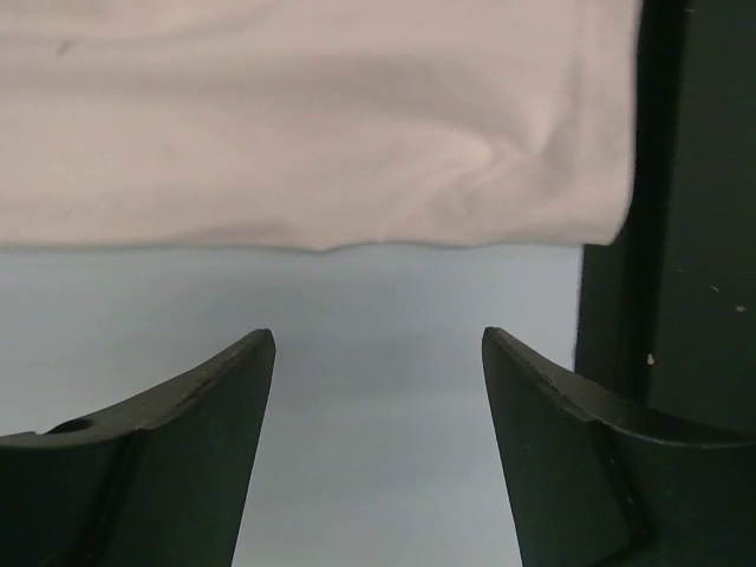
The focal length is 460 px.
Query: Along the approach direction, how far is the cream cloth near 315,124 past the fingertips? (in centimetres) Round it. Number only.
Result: 9
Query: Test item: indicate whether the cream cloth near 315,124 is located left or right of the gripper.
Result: left
